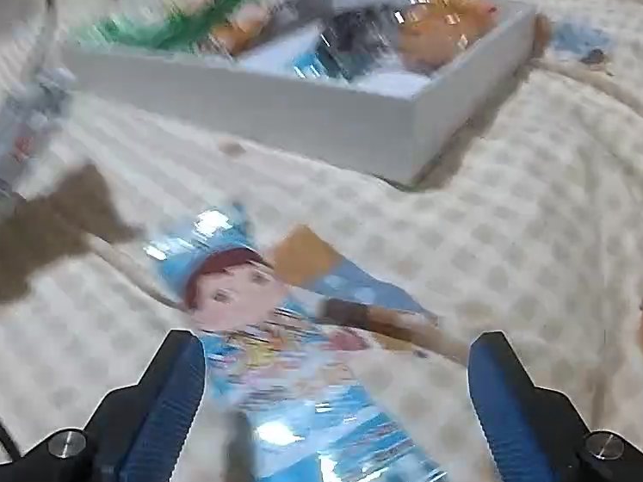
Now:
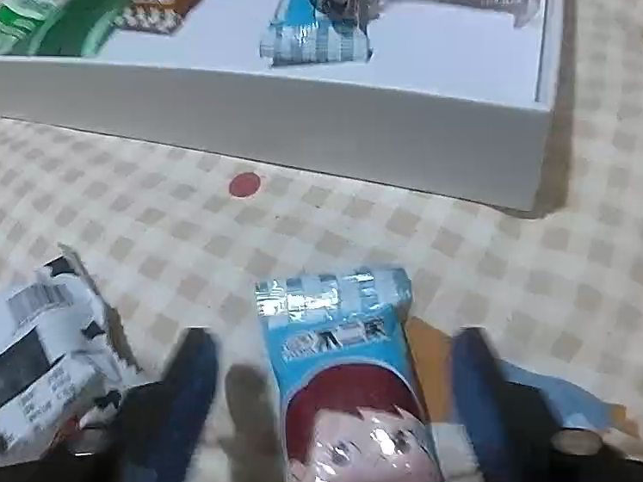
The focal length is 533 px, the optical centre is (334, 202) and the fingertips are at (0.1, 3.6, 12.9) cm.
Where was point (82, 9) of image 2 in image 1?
[165, 38]
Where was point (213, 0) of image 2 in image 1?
[259, 51]
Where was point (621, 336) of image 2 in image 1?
[456, 270]
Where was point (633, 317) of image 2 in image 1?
[469, 259]
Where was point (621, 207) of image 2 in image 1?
[486, 196]
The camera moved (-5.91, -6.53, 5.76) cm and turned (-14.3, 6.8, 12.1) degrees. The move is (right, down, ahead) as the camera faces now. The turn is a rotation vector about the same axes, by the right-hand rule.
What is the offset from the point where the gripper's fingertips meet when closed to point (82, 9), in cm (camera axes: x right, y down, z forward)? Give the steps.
Match in image 1: (165, 38)
Lens distortion: too large to triangulate
Depth ≈ 23.0 cm
Right of the camera ≈ -12.5 cm
Down from the camera ≈ -9.6 cm
From the fingertips = (right, down, depth) - fingertips = (-12.5, -9.6, 23.0) - (0.1, 3.6, 12.9) = (-12.6, -13.2, 10.1) cm
Between the fingers? no
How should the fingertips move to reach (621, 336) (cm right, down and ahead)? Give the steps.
Match in image 1: (456, 270)
Lens distortion: too large to triangulate
Depth ≈ 12.6 cm
Right of the camera ≈ 7.8 cm
Down from the camera ≈ 3.6 cm
From the fingertips = (right, down, depth) - fingertips = (7.8, 3.6, 12.6) - (0.1, 3.6, 12.9) = (7.7, 0.0, -0.3) cm
Between the fingers? no
